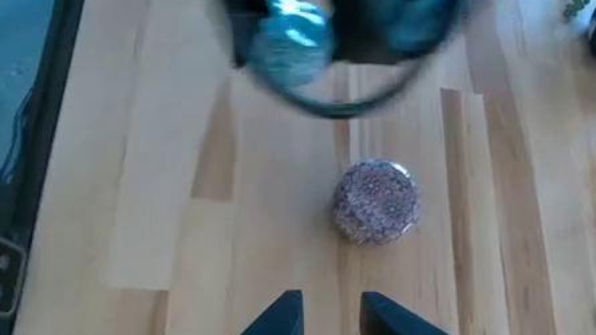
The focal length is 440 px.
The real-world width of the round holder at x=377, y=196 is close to 6.2 centimetres.
